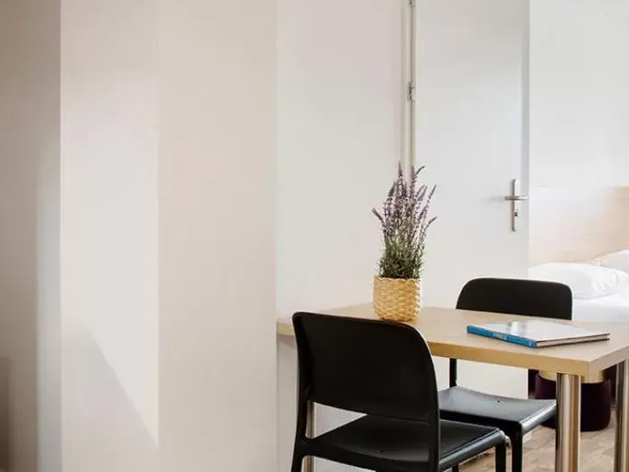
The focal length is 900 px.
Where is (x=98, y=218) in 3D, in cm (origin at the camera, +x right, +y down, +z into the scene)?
(-61, -5, 253)

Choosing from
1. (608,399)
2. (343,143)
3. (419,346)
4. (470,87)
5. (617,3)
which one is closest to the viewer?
(419,346)

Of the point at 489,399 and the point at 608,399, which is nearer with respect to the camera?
the point at 489,399

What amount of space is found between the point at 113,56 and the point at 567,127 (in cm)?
442

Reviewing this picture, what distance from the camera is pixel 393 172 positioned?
3446mm

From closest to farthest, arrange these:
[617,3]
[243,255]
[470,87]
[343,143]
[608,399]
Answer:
[243,255]
[343,143]
[470,87]
[608,399]
[617,3]

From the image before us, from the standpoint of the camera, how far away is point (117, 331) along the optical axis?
248 centimetres

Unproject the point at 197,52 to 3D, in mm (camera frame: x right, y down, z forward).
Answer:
(-320, -501, 2433)

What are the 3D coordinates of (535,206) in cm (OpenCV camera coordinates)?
(142, -19, 582)

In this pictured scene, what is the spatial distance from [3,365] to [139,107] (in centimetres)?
159

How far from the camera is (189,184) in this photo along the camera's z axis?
95.6 inches

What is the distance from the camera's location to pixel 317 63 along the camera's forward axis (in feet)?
10.0

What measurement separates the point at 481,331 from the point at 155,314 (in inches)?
35.5

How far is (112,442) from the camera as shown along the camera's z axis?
2514mm

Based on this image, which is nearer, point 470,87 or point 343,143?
point 343,143

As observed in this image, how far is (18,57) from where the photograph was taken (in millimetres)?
3357

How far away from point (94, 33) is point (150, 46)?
271 mm

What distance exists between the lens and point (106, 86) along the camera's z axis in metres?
2.50

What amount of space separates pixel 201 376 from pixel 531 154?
3.83 metres

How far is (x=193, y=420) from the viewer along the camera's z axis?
2466mm

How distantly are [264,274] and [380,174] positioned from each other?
0.87m

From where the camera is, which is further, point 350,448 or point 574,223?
point 574,223

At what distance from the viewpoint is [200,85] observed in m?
2.45
